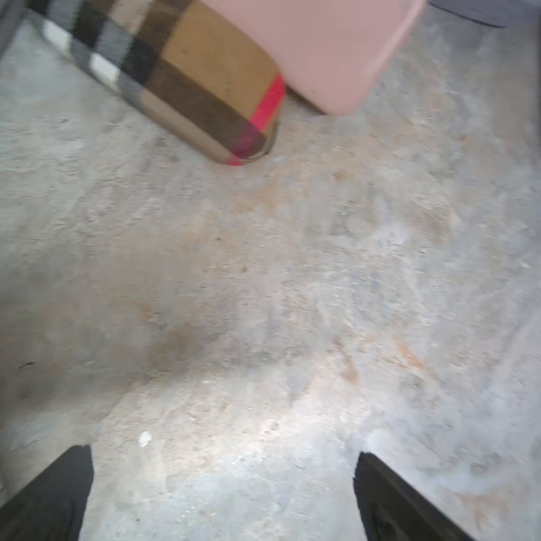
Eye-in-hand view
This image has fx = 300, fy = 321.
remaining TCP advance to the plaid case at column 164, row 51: 14 cm.
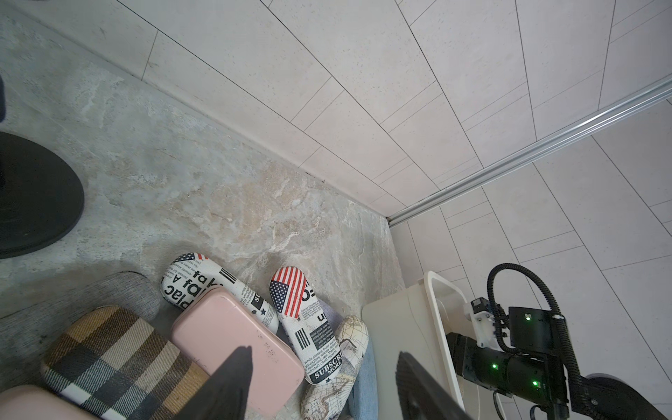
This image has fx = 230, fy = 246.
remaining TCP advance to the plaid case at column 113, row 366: 5 cm.
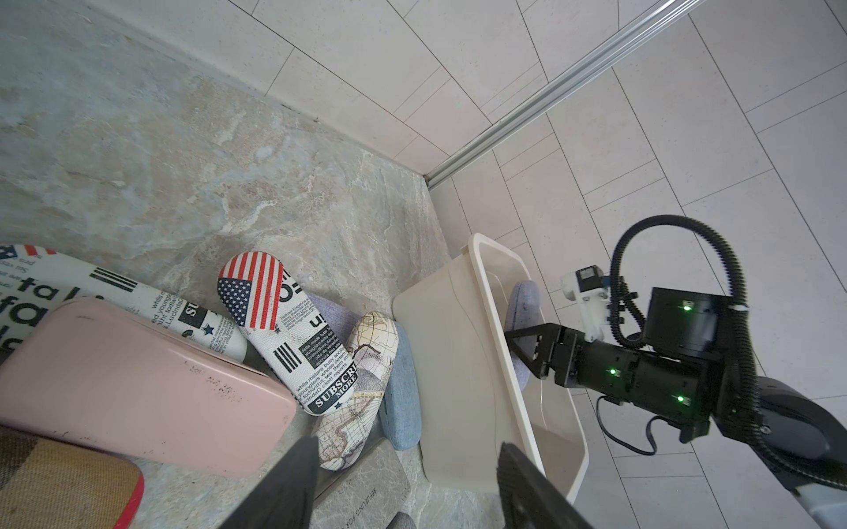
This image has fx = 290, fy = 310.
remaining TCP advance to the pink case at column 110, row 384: 7 cm.
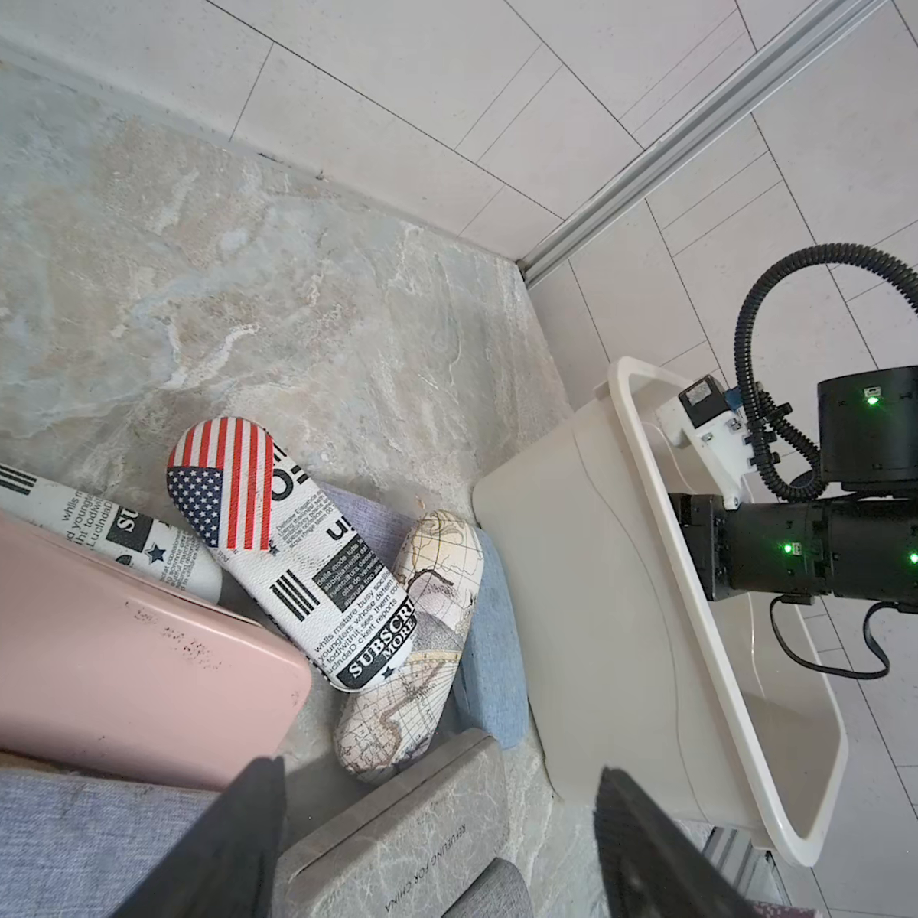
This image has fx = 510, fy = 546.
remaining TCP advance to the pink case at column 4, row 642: 8 cm.
